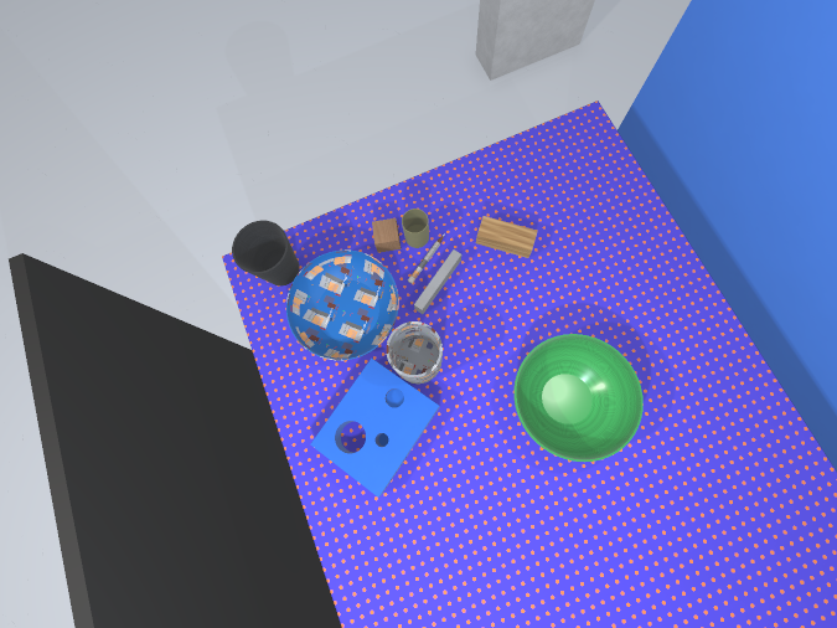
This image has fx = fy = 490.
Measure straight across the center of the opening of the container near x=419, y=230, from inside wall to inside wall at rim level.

40 mm.

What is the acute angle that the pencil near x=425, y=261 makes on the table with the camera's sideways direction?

55 deg.

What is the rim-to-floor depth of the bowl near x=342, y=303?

46 mm.

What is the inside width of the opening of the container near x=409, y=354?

70 mm.

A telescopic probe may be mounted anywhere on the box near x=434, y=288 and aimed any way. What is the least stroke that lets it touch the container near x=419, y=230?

49 mm.

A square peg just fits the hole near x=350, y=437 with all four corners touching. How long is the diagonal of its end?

46 mm.

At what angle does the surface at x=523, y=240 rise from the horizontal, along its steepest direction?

1 deg.

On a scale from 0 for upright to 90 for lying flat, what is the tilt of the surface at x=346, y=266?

44 deg.

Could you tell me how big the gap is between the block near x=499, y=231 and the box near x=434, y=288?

39 mm.

